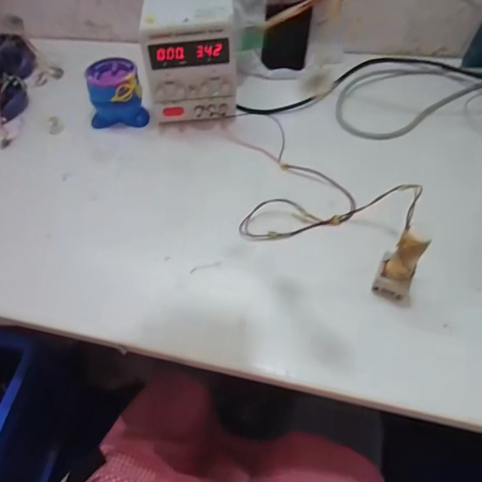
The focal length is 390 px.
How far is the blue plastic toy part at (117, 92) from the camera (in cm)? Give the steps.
Endpoints: (112, 57), (112, 126)
True size ≈ 11.1 cm
Size in the image = 126 − 57 = 69 px
Distance from the camera = focal length × true size ÷ size in the image = 390 × 11.1 ÷ 69 = 62.7 cm
